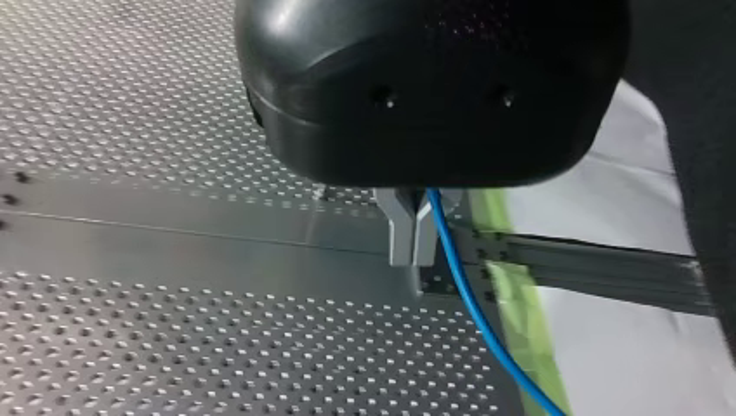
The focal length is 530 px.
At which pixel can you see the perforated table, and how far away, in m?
(174, 345), 0.467 m

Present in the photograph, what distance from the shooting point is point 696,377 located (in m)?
0.596

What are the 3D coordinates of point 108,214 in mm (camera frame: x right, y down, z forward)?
(-268, -11, 534)

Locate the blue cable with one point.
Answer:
(473, 312)

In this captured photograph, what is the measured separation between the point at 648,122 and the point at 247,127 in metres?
0.704

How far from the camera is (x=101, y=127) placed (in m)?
0.605

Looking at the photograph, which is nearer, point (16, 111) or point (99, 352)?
point (99, 352)

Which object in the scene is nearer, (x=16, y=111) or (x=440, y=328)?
(x=440, y=328)

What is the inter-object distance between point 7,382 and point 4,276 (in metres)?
0.102

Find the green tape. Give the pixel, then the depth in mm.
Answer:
[525, 333], 569 mm

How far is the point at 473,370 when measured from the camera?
1.725ft

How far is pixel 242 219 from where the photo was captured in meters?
0.571

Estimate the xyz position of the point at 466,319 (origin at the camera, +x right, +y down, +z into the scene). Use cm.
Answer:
(9.8, 10.2, 56.2)

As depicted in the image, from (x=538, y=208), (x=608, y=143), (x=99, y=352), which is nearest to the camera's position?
(x=99, y=352)

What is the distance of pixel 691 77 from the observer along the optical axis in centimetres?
89.3

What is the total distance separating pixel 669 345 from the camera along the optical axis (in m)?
0.613

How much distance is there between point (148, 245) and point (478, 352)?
0.348 metres

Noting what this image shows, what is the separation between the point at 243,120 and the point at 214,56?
0.135 meters

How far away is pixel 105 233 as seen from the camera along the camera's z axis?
520 mm

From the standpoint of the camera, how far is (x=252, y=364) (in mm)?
474
